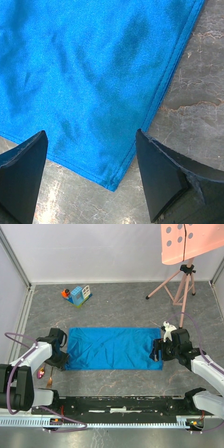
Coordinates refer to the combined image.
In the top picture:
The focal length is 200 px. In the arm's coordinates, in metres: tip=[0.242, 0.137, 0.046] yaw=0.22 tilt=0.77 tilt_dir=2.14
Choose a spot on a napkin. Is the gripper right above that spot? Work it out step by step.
Napkin: pixel (51, 70)
Where the gripper would land: (105, 123)
Offset right in the image ≈ -0.054 m
Offset up in the image ≈ 0.049 m
Image right, in the arm's axes = (cos(yaw), sin(yaw)) = (cos(0.22), sin(0.22)) = (0.976, 0.218)
Image up, in the arm's axes = (-sin(yaw), cos(yaw)) = (-0.218, 0.976)
Move = offset right × image right + offset up × image up = -0.054 × (0.976, 0.218) + 0.049 × (-0.218, 0.976) = (-0.063, 0.036) m
New position = tip + move = (0.242, 0.137) + (-0.063, 0.036) = (0.179, 0.173) m
Distance to move = √((-0.063)² + 0.036²) = 0.073 m
Lined up (within 0.02 m)? 0.073 ≥ 0.02, so no
